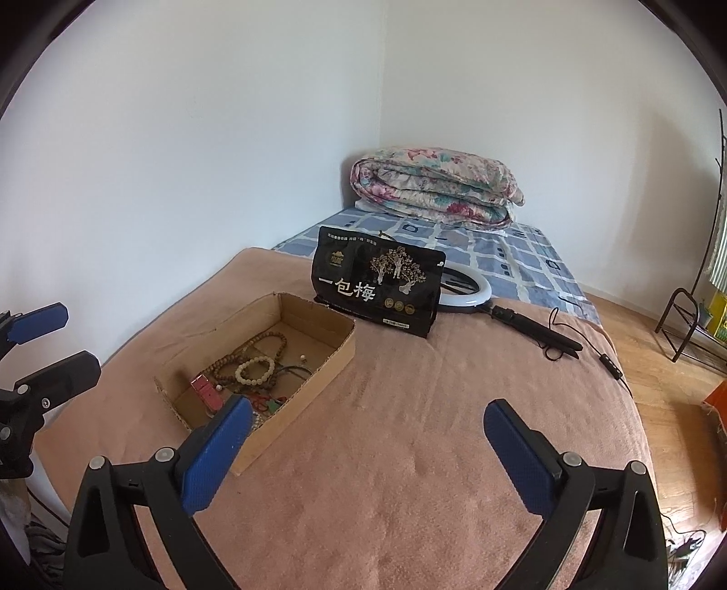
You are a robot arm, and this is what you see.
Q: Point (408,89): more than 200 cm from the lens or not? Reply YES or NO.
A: NO
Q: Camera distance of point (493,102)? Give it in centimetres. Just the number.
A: 108.4
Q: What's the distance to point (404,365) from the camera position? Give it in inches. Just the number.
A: 16.6
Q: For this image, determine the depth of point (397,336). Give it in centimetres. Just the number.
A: 47.9
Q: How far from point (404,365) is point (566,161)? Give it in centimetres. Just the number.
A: 158.7
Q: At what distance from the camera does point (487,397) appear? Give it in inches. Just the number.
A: 14.6
